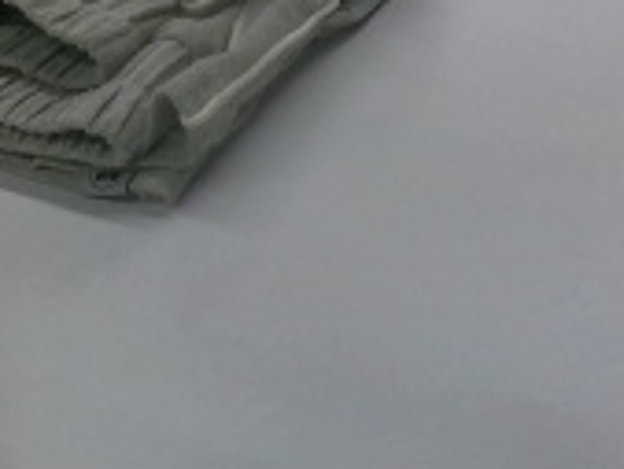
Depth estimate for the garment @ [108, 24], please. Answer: Around 23.5cm
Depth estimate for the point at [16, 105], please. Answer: Around 23.1cm
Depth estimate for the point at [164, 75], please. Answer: Around 23.0cm
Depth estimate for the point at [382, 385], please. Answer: Around 17.8cm
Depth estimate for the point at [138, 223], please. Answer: Around 22.5cm
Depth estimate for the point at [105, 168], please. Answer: Around 22.8cm
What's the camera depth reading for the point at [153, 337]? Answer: Around 19.0cm
